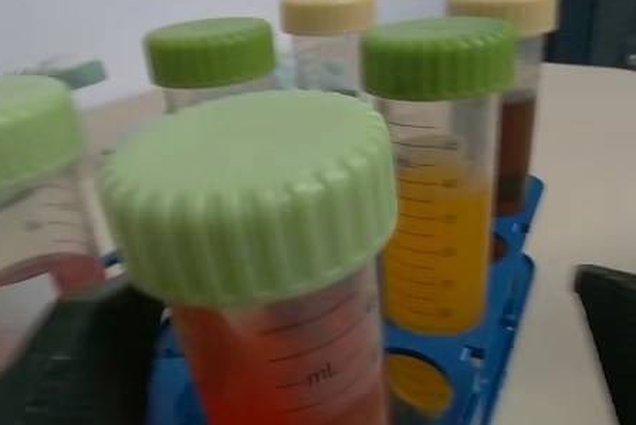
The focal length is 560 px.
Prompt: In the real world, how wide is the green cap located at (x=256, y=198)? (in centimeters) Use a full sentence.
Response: In reality, the green cap located at (x=256, y=198) is 3.4 centimeters wide.

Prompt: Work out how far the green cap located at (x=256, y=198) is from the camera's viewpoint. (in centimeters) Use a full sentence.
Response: In camera coordinates, the green cap located at (x=256, y=198) has a depth of 5.8 centimeters.

